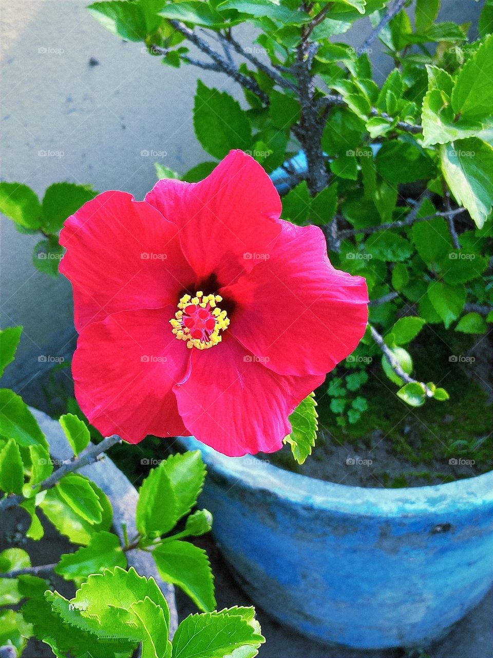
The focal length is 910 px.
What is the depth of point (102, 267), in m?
0.357
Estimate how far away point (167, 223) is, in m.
0.354
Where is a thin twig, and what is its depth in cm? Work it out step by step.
Location: (398, 223)
Edges: (339, 235), (464, 209)
Apparent span = √((464 − 339)² + (235 − 209)²) = 128 px
Real span ≈ 8.0 cm
Distance from the camera = focal length × real span / apparent span = 910 × 8.0 / 128 = 56.9 cm
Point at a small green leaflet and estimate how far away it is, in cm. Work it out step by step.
Location: (303, 428)
Edges: (298, 462), (310, 393)
Apparent span = √((310 − 298)² + (462 − 393)²) = 70 px
Real span ≈ 3.1 cm
Distance from the camera = focal length × real span / apparent span = 910 × 3.1 / 70 = 40.3 cm
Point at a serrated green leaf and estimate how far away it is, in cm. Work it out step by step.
Location: (220, 122)
Edges: (197, 81), (234, 148)
Apparent span = √((234 − 197)² + (148 − 81)²) = 77 px
Real span ≈ 4.4 cm
Distance from the camera = focal length × real span / apparent span = 910 × 4.4 / 77 = 52.0 cm
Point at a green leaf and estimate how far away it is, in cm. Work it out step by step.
Location: (117, 598)
Edges: (70, 602), (164, 597)
Apparent span = √((164 − 70)² + (602 − 597)²) = 94 px
Real span ≈ 3.4 cm
Distance from the camera = focal length × real span / apparent span = 910 × 3.4 / 94 = 32.9 cm
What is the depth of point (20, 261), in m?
0.662
